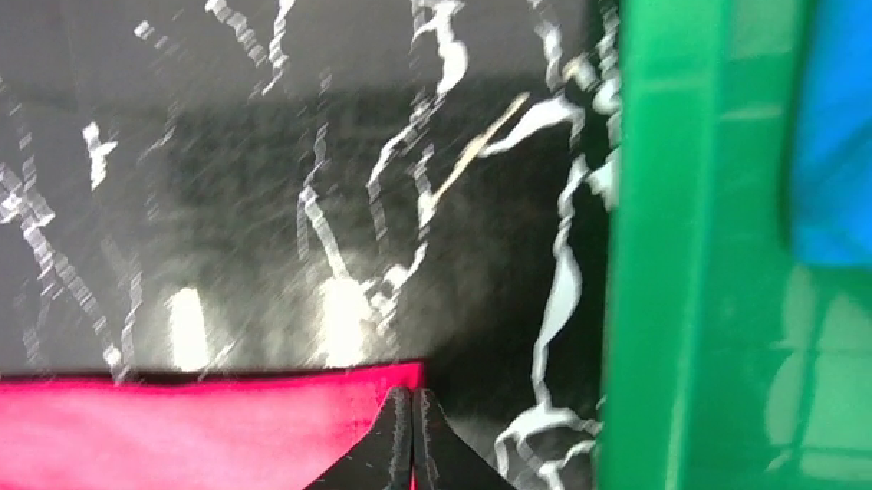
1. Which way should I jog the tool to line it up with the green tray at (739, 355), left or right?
Pretty sure it's right.
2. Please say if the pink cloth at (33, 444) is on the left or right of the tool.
Left, judging by the image.
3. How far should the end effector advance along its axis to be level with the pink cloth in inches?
0.3 inches forward.
